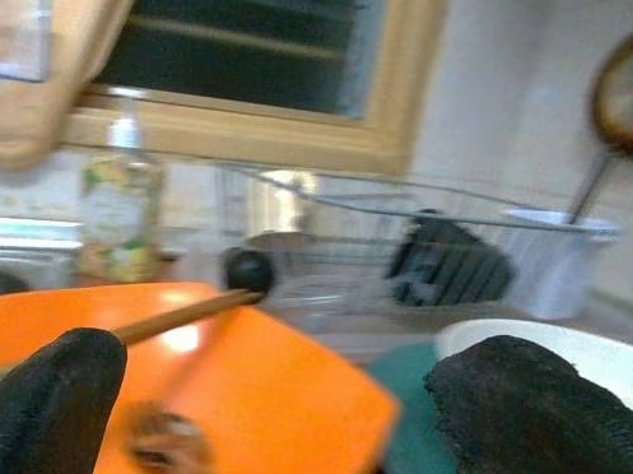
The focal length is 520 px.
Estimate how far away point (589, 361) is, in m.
0.310
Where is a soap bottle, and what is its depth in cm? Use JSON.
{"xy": [124, 181], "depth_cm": 48.6}
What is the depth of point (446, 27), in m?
0.670
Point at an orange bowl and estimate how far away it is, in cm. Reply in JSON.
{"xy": [234, 368], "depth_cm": 28.7}
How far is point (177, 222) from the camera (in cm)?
64.4
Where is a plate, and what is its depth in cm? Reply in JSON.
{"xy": [419, 459], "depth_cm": 26.4}
